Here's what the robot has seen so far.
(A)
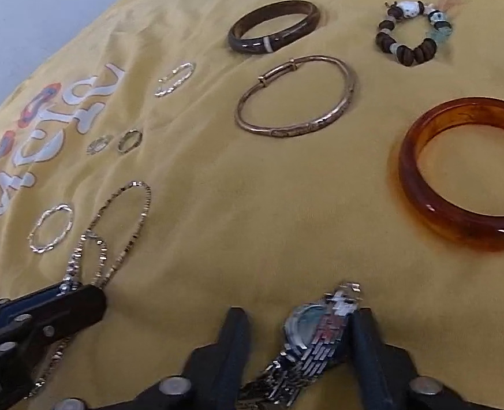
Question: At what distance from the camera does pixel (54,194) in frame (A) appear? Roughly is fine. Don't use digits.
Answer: twenty-three centimetres

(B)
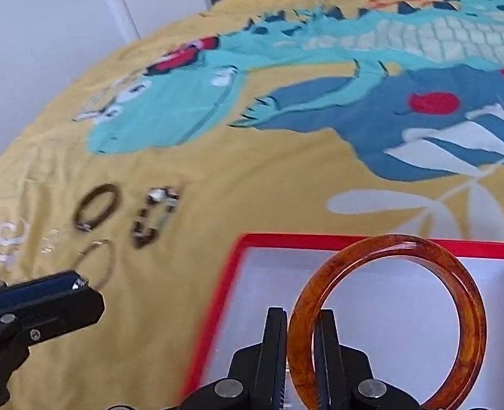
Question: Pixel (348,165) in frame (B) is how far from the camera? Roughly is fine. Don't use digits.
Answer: thirty-two centimetres

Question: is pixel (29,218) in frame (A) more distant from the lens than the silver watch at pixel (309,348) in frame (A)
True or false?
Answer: true

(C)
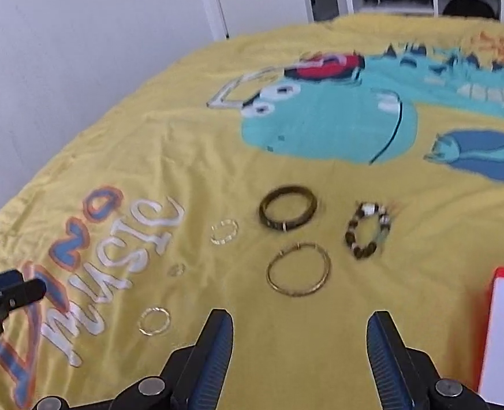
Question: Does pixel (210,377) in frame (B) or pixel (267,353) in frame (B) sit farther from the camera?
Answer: pixel (210,377) in frame (B)

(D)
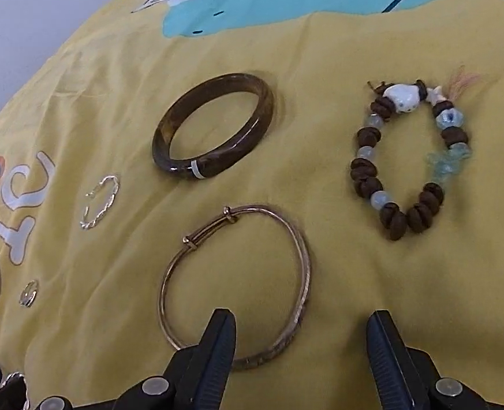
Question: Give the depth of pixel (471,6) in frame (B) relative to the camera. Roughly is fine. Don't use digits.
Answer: fifty-six centimetres

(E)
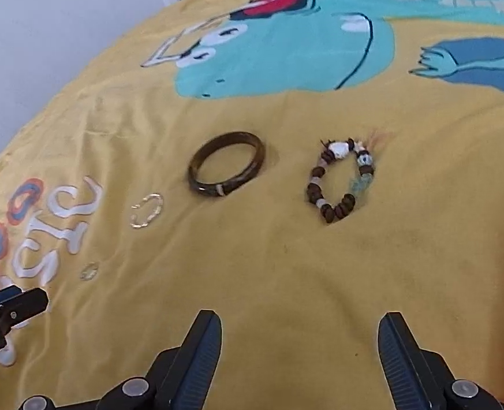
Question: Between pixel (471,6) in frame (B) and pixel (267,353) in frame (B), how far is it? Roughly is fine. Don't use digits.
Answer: eighty centimetres

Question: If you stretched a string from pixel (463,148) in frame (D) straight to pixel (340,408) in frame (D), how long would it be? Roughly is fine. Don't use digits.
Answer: eleven centimetres

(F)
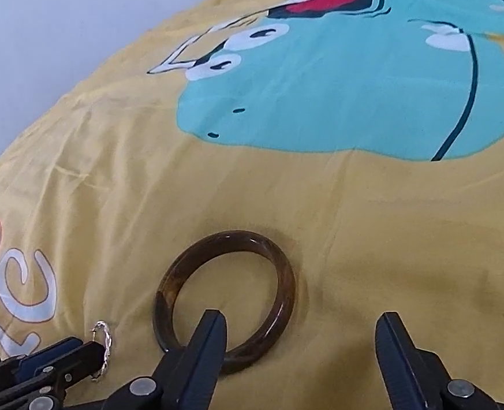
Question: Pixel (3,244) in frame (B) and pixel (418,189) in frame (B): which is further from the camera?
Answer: pixel (3,244) in frame (B)

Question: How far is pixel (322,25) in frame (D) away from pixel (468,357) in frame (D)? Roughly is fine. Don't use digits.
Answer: twenty-one centimetres

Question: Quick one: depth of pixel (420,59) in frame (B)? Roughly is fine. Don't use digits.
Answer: forty-three centimetres

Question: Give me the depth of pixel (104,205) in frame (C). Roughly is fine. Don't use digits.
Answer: fifty-eight centimetres

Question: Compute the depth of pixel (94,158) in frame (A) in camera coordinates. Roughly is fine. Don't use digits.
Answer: twenty-four centimetres

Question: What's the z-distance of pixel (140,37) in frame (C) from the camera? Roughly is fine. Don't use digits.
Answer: one hundred eighty-six centimetres

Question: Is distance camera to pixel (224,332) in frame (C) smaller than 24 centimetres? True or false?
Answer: true

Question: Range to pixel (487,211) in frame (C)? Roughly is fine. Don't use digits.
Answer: thirty-five centimetres

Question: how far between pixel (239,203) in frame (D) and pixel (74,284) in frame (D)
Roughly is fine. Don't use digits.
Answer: eleven centimetres

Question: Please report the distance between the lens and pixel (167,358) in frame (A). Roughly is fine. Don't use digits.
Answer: twelve centimetres

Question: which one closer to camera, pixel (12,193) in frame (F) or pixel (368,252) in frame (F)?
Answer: pixel (368,252) in frame (F)

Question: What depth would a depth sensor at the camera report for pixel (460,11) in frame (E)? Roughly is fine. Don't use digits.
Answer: thirty-nine centimetres

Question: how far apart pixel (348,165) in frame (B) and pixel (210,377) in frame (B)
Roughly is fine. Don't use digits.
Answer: twenty-two centimetres

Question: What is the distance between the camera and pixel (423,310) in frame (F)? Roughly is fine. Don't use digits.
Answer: thirteen centimetres

